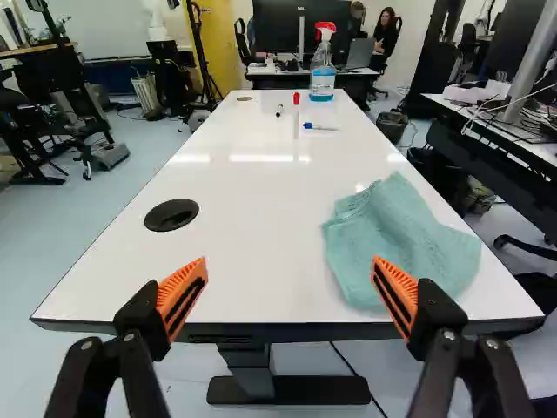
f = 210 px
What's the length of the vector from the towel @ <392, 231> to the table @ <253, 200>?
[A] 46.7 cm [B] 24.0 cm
[B]
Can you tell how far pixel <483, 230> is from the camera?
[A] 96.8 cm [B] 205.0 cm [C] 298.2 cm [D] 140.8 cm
[D]
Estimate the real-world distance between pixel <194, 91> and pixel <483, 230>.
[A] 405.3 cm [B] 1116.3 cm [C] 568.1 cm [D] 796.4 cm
[A]
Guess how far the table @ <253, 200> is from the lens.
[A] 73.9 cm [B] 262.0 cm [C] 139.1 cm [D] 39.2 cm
[D]
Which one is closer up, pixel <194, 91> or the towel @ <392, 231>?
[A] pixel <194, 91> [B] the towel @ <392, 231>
[B]
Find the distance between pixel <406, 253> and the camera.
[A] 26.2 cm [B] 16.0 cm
[A]
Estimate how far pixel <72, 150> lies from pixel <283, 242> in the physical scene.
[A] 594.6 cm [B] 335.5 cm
[B]
